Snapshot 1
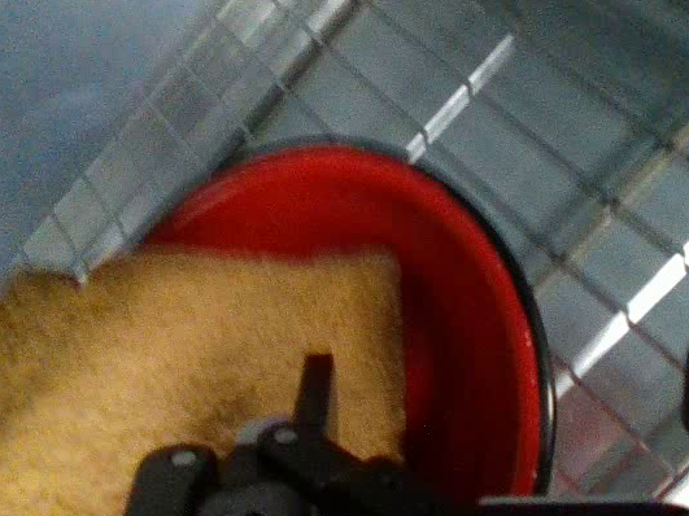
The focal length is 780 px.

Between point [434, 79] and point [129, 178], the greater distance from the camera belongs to point [129, 178].
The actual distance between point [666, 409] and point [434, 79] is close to 18.7 centimetres.
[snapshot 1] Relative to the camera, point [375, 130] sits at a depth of 38.7 centimetres.
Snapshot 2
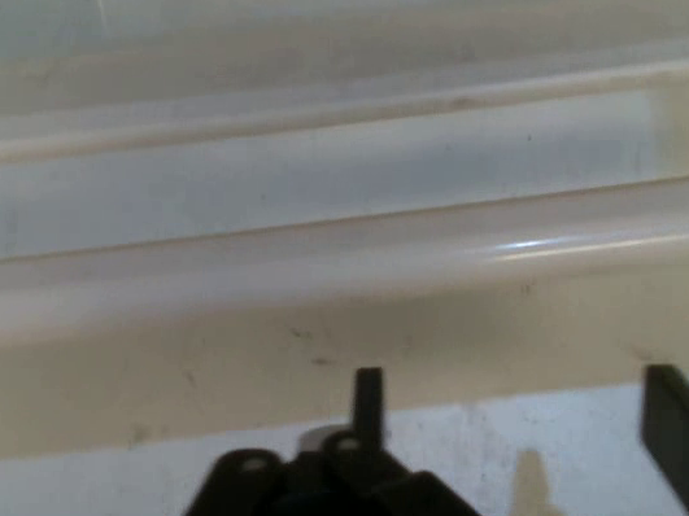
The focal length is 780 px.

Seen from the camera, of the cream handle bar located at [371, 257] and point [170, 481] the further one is point [170, 481].
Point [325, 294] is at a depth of 18.8 centimetres.
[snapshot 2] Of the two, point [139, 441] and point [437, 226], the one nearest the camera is point [437, 226].
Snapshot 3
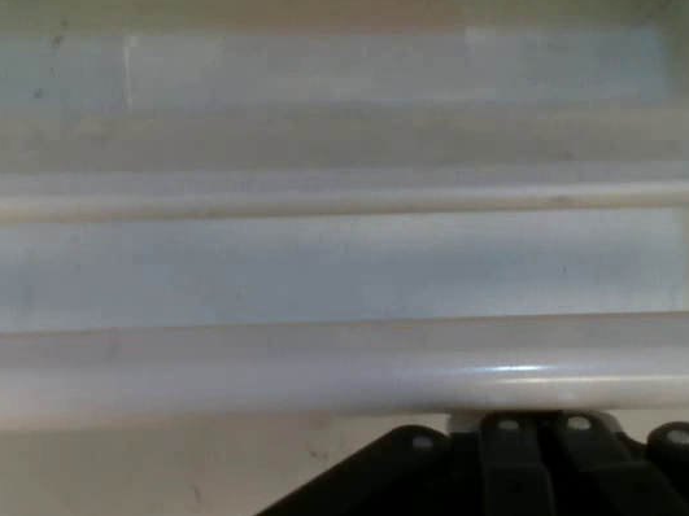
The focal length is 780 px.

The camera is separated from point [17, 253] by 31.3 centimetres.
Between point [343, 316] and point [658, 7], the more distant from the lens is point [658, 7].
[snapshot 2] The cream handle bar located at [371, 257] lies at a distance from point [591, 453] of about 13.8 centimetres.
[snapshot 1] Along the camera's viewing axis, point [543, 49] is 35.5 centimetres out.
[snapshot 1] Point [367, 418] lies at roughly 28.2 centimetres from the camera.
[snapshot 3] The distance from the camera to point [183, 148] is 33.1 centimetres.
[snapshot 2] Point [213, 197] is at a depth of 31.3 centimetres.
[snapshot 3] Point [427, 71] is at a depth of 34.5 centimetres.
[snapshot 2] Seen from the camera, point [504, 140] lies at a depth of 31.3 centimetres.
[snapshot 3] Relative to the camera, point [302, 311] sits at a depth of 30.2 centimetres.
